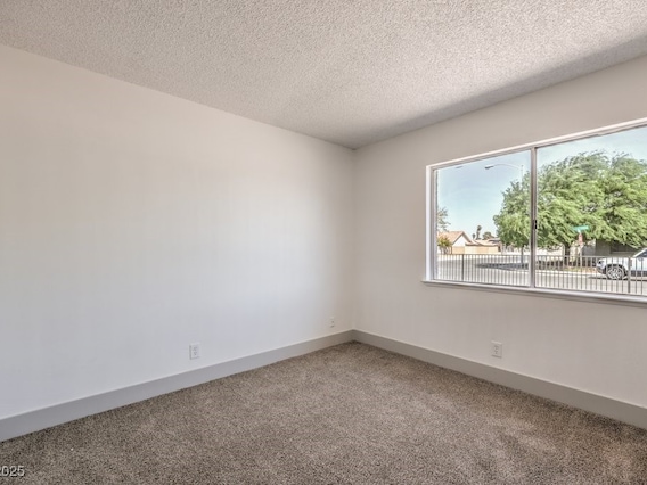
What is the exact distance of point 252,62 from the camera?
2.24 metres

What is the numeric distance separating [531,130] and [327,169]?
209cm

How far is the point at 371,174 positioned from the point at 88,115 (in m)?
2.80

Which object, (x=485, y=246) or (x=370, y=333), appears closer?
(x=485, y=246)

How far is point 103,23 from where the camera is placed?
1871 millimetres

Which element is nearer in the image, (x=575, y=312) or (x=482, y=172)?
(x=575, y=312)

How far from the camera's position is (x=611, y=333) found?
229 centimetres

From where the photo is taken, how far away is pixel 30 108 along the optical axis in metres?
2.16

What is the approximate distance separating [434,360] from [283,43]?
3.04 m

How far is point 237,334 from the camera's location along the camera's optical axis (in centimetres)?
313

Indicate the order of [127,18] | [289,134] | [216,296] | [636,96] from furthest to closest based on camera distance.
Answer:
1. [289,134]
2. [216,296]
3. [636,96]
4. [127,18]

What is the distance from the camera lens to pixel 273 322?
3.42m

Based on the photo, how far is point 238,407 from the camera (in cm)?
246

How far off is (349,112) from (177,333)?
247 centimetres

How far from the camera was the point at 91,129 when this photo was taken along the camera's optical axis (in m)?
2.38

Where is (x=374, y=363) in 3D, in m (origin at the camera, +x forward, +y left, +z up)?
(3.34, -0.51, -1.23)

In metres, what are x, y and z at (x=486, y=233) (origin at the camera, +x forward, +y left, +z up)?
(3.11, -1.54, 0.08)

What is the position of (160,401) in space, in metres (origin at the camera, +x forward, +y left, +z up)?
(2.55, 1.25, -1.22)

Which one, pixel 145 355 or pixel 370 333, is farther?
pixel 370 333

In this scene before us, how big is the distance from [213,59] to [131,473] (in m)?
2.51

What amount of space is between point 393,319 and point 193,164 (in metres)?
2.61

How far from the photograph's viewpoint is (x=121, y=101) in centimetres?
251

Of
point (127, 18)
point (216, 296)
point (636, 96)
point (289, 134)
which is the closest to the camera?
point (127, 18)
